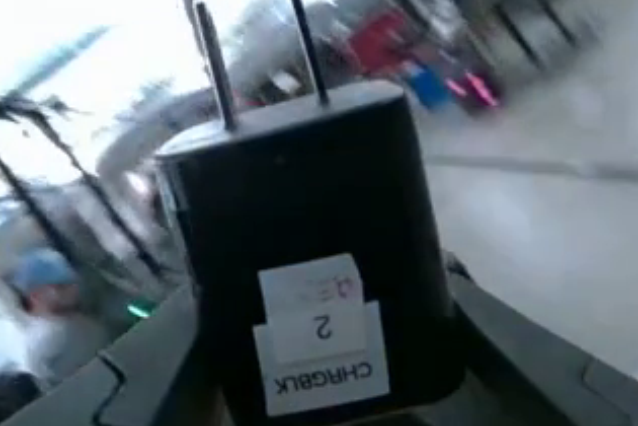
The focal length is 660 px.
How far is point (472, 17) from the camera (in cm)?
505.4
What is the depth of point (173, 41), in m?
4.335
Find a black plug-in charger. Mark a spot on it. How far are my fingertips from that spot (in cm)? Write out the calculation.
Where the fingertips would meet: pixel (334, 302), depth: about 10.9 cm
Black plug-in charger: pixel (294, 187), depth: about 7.5 cm
Forward = object depth - fingertip depth = 7.5 - 10.9 = -3.4 cm
Right of the fingertips: about -0.8 cm
Down from the fingertips: about -1.9 cm
Straight-line distance = sqrt(forward^2 + right^2 + down^2) = sqrt((-3.4)^2 + (-0.8)^2 + (-1.9)^2) = 4.0 cm
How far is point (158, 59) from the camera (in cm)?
435.5
